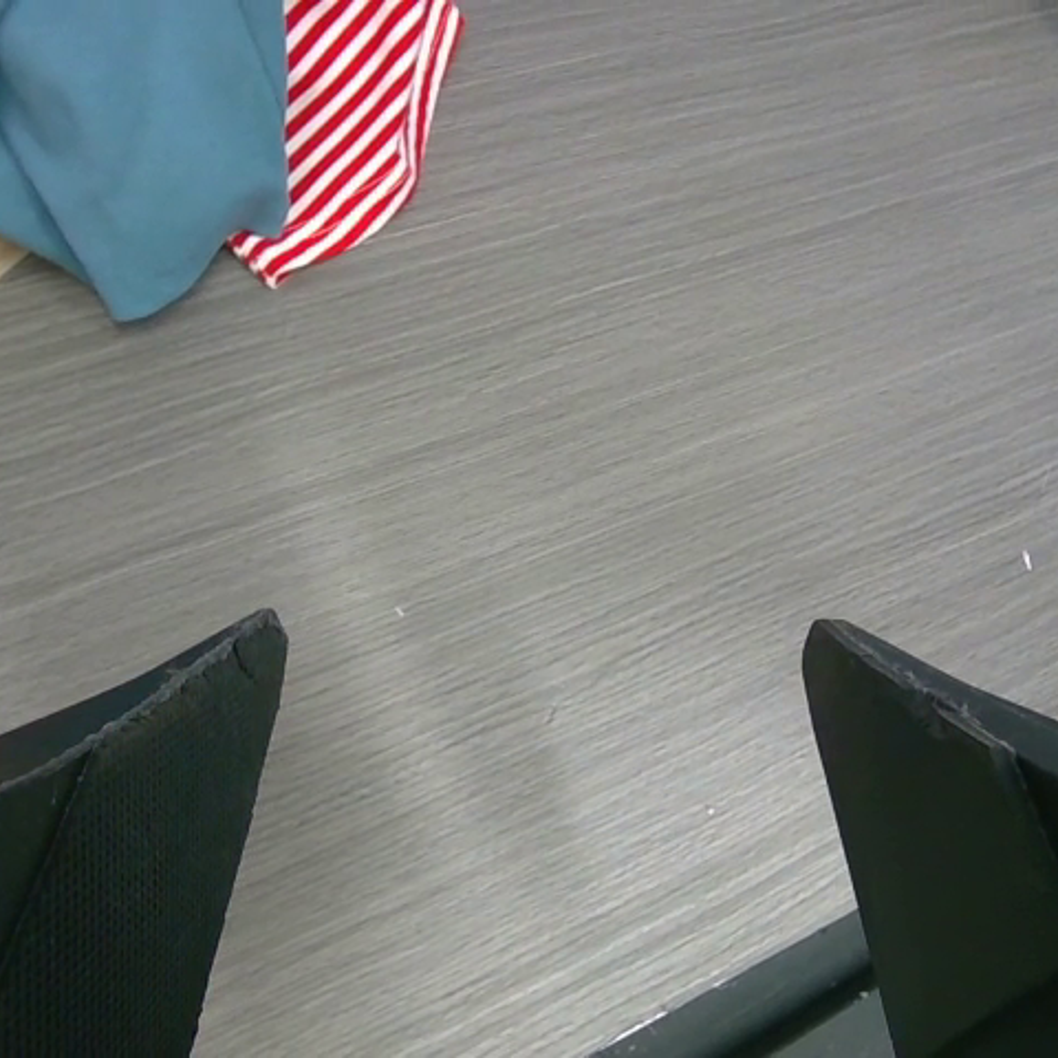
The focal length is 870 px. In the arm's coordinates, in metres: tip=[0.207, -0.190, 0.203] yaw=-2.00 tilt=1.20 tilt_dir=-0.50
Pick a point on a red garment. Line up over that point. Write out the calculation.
Red garment: pixel (366, 60)
Going straight down, the gripper lands at: (456, 737)
Gap right in the picture ≈ -0.052 m
Gap up in the picture ≈ 0.260 m
Picture right, in the arm's axes = (cos(yaw), sin(yaw)) = (cos(-2.00), sin(-2.00)) = (-0.416, -0.909)
Picture up, in the arm's axes = (-sin(yaw), cos(yaw)) = (0.909, -0.416)
Move = gap right * picture right + gap up * picture up = -0.052 * (-0.416, -0.909) + 0.260 * (0.909, -0.416) = (0.258, -0.061) m
Target = tip + move = (0.207, -0.190) + (0.258, -0.061) = (0.465, -0.251) m
Length of the move = sqrt(0.258^2 + (-0.061)^2) = 0.265 m
Lined up to begin with (within 0.02 m)? 0.265 >= 0.02, so no
